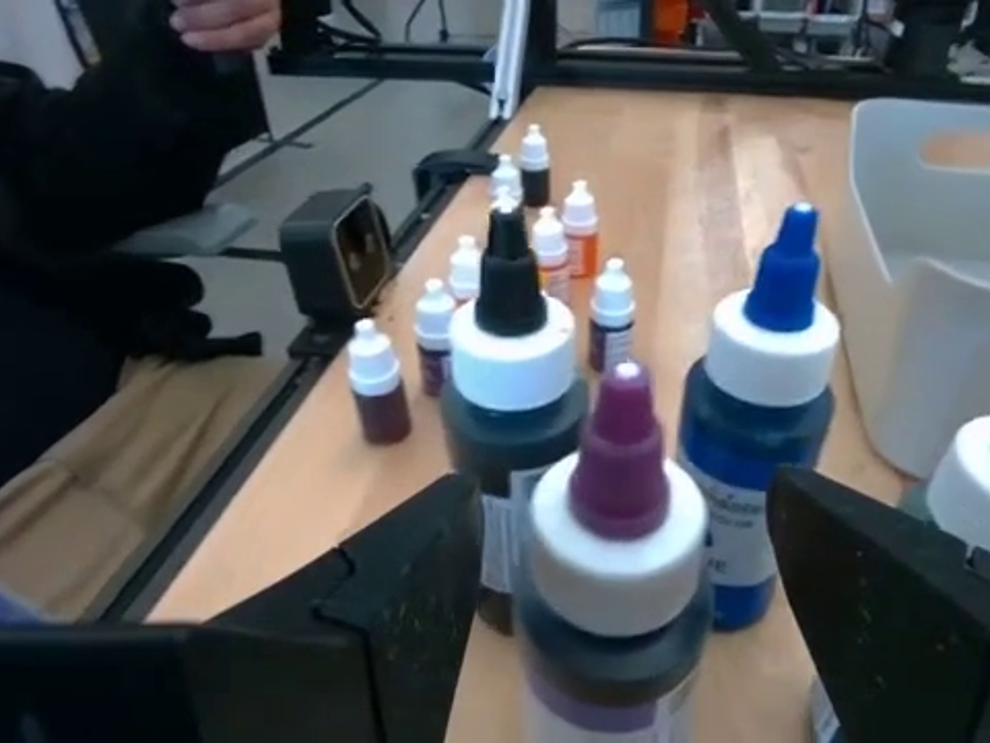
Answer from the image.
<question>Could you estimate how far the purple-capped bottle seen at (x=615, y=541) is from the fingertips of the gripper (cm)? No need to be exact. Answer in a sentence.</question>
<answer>Right now, the purple-capped bottle seen at (x=615, y=541) is 1 cm from the gripper tips.</answer>
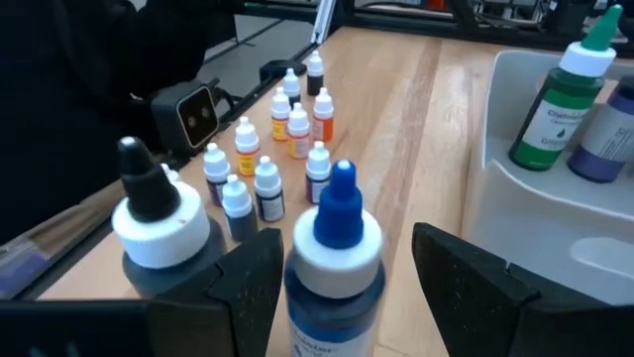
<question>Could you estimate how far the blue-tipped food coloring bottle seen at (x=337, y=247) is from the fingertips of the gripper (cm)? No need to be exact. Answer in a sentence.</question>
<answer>Right now, the blue-tipped food coloring bottle seen at (x=337, y=247) is 2 cm from the gripper tips.</answer>
